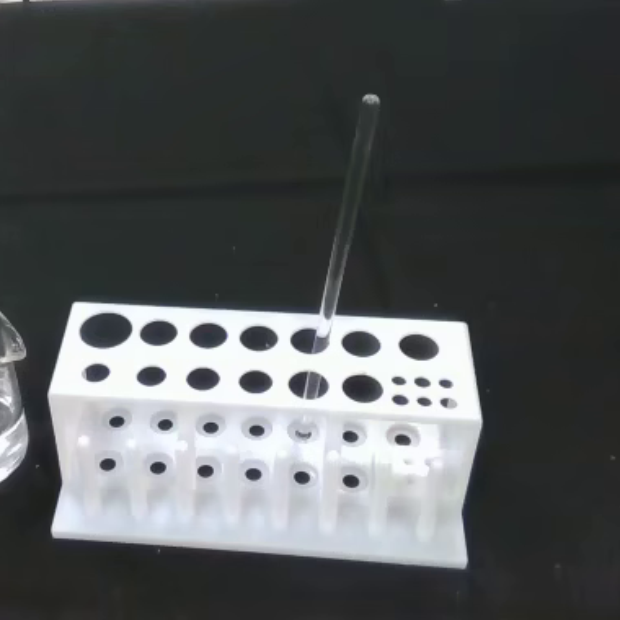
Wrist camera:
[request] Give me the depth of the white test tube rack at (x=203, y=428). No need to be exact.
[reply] 542 mm
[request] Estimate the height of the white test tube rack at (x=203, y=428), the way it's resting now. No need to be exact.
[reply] 89 mm
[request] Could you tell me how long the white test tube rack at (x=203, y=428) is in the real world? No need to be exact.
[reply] 226 mm
